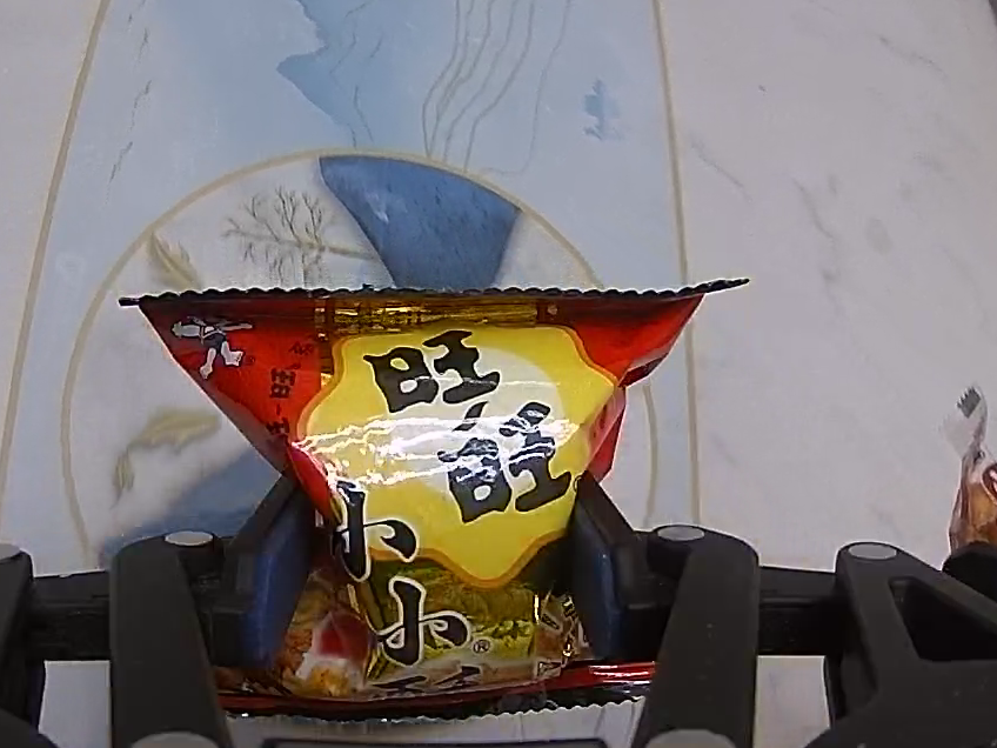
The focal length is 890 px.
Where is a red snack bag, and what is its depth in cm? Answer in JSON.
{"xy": [440, 427], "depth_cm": 13.1}
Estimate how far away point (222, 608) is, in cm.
9.7
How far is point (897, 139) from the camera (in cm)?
48.9
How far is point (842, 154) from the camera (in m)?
0.47
